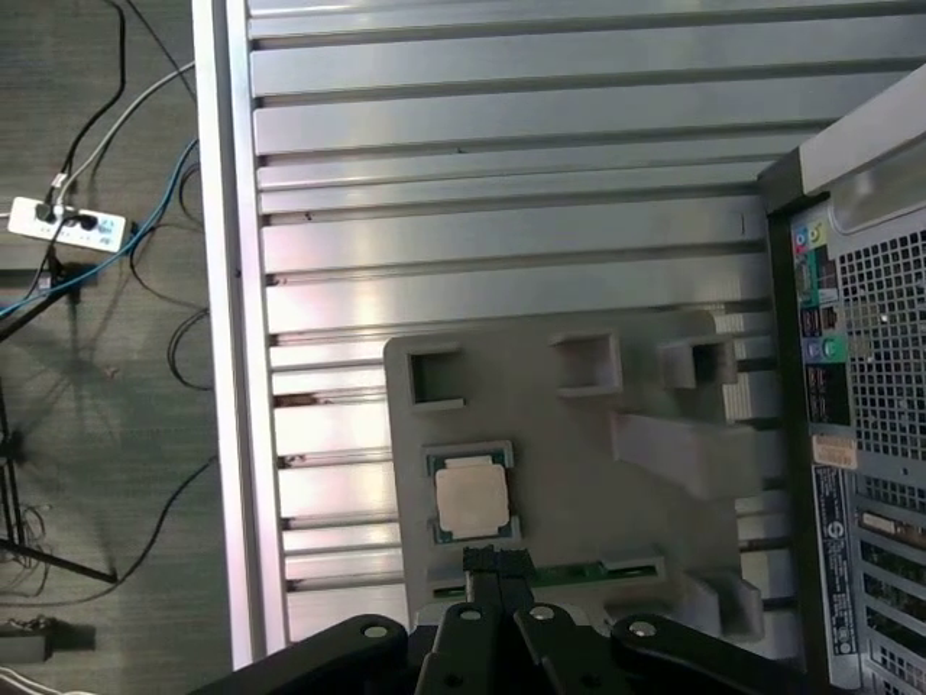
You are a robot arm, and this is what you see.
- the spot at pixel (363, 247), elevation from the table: 0.0 centimeters
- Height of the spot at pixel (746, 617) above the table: 3.5 centimeters
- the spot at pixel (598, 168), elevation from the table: 0.0 centimeters
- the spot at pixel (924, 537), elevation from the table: 8.4 centimeters
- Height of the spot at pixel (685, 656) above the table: 27.3 centimeters
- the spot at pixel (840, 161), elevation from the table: 8.7 centimeters
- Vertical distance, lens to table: 37.3 centimeters
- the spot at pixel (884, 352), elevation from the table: 8.2 centimeters
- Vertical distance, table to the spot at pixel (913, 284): 10.5 centimeters
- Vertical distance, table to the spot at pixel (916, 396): 10.0 centimeters
